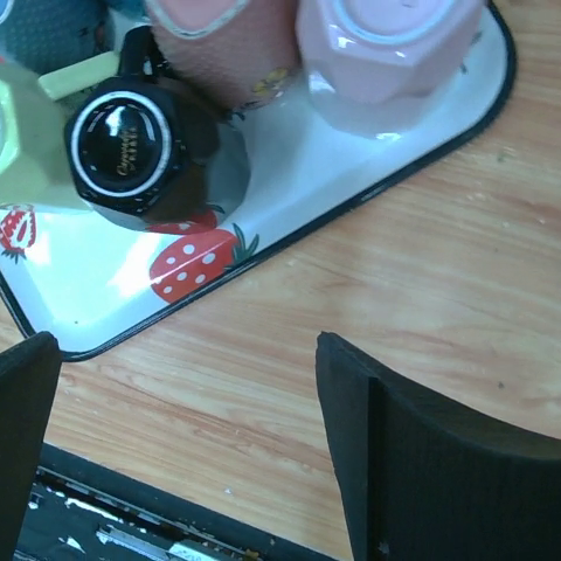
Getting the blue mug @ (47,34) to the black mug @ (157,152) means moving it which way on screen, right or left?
right
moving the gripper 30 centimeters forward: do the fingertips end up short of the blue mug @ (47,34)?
nope
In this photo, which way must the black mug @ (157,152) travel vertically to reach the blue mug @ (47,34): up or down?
up
